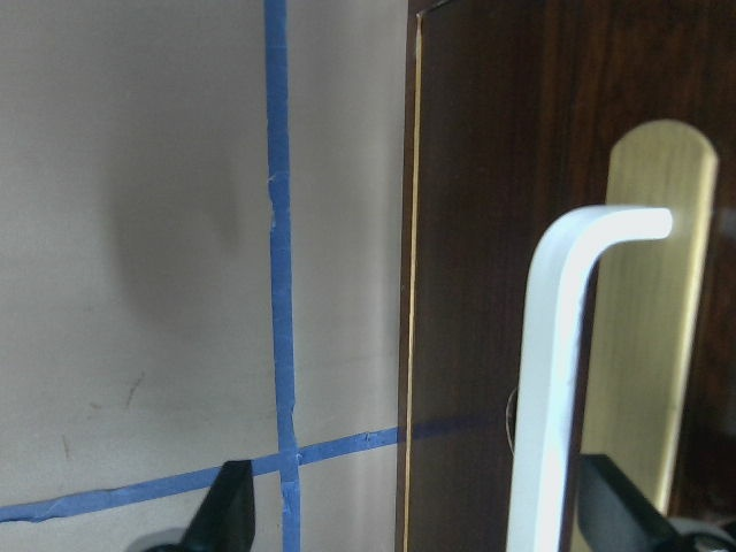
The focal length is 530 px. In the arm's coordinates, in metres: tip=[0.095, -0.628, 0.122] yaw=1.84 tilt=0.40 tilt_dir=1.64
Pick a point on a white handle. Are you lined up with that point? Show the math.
White handle: at (568, 252)
Going straight down, the gripper lands at: (304, 350)
Gap right in the image ≈ 0.022 m
Gap up in the image ≈ 0.069 m
Image right, in the arm's axes = (cos(yaw), sin(yaw)) = (cos(1.84), sin(1.84)) = (-0.266, 0.964)
Image up, in the arm's axes = (-sin(yaw), cos(yaw)) = (-0.964, -0.266)
Move = gap right * image right + gap up * image up = 0.022 * (-0.266, 0.964) + 0.069 * (-0.964, -0.266) = (-0.072, 0.003) m
Target = tip + move = (0.095, -0.628) + (-0.072, 0.003) = (0.023, -0.625) m
Length of the move = sqrt((-0.072)^2 + 0.003^2) = 0.072 m
Lined up (within 0.02 m)? 0.072 >= 0.02, so no
